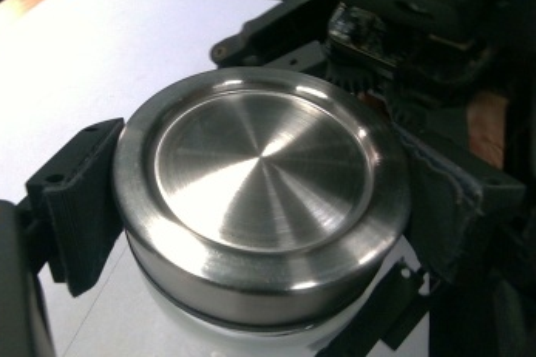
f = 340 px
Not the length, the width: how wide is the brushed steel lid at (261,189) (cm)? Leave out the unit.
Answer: 6.8
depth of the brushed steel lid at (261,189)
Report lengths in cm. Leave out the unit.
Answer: 8.1
